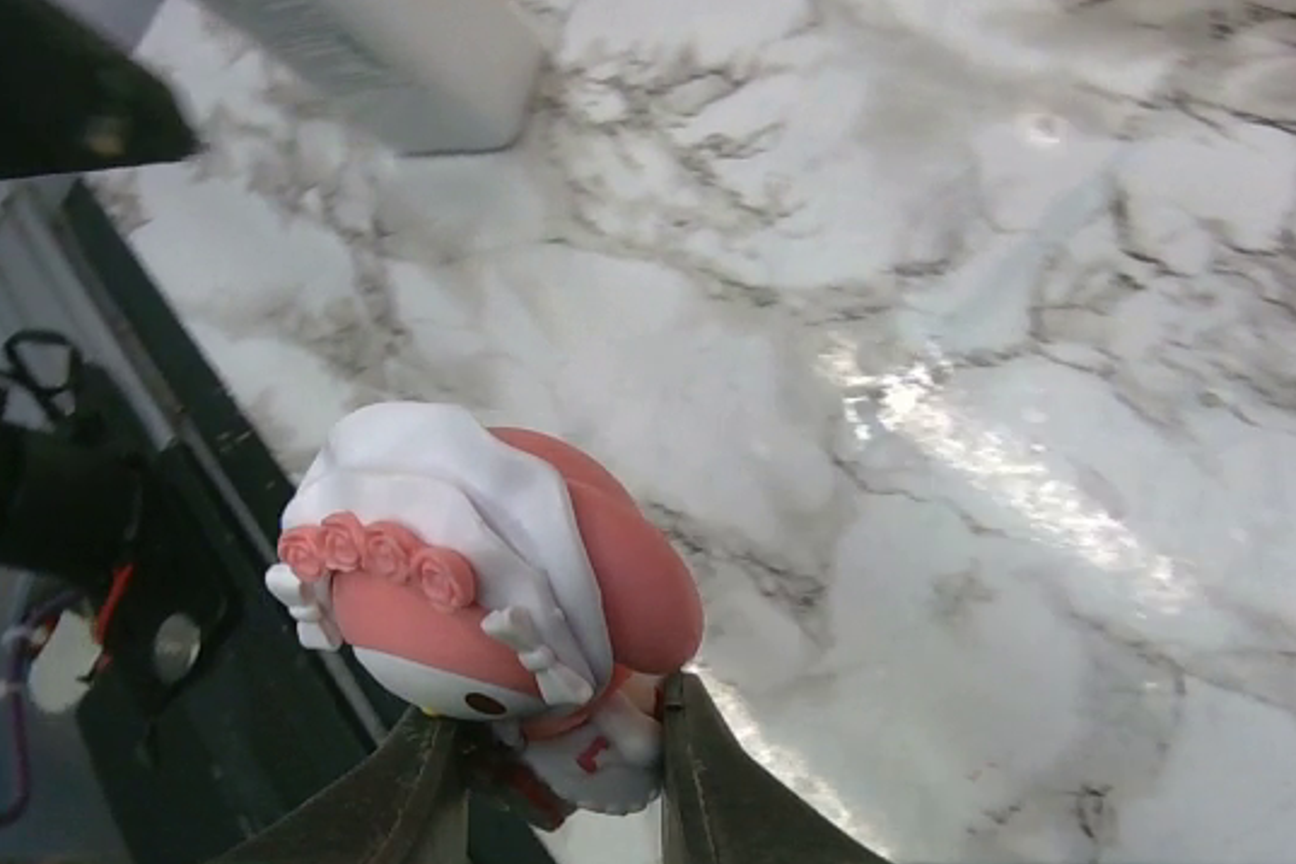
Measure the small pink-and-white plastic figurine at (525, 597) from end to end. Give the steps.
Physical span ≈ 5.0 cm
Opposite edges: (309, 468), (659, 678)
Span in the image = √((659 - 309)² + (678 - 468)²) = 408 px
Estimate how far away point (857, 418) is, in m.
0.27
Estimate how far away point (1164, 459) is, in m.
0.23
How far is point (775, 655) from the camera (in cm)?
26.9
